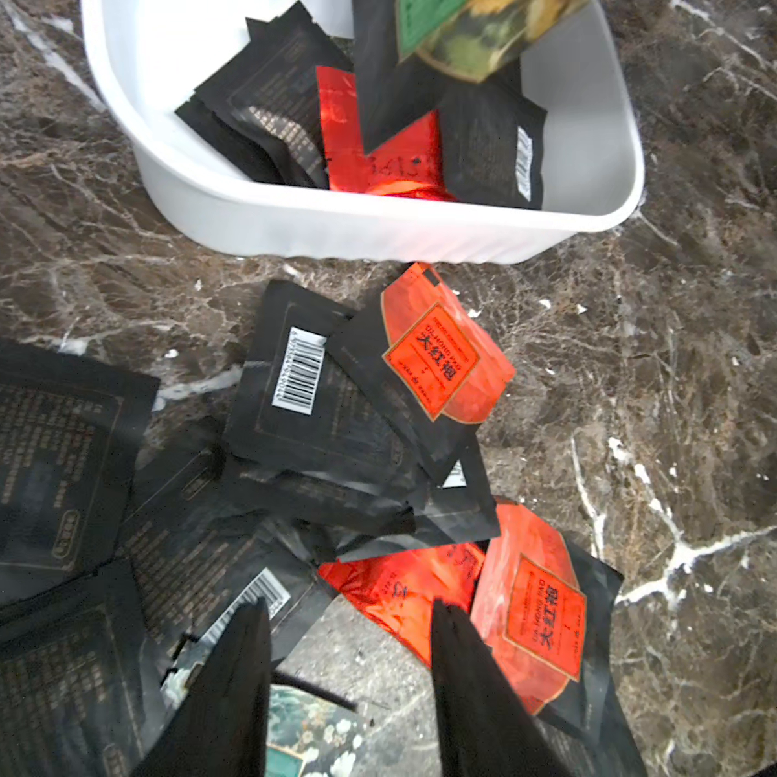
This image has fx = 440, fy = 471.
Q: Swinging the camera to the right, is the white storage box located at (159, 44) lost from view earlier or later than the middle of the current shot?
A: Earlier.
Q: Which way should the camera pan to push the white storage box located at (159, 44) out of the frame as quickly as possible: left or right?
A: Right.
